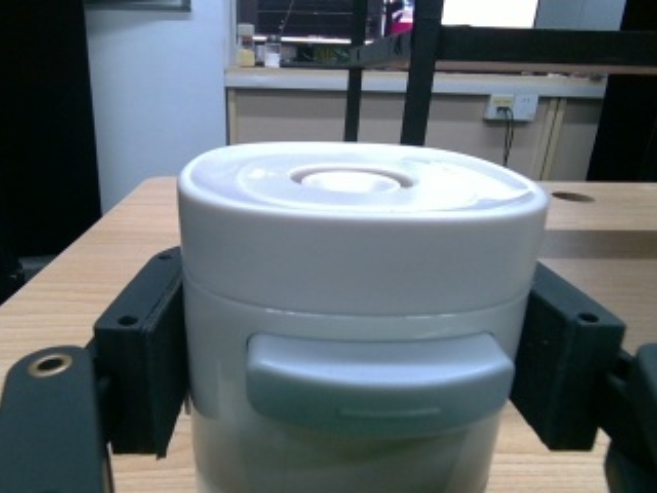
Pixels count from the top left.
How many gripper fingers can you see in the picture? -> Two gripper fingers can be seen.
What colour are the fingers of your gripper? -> The fingers of your gripper are black.
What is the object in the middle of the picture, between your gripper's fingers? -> It is a lidded container with a latch on its front.
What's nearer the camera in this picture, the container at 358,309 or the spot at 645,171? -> The container at 358,309
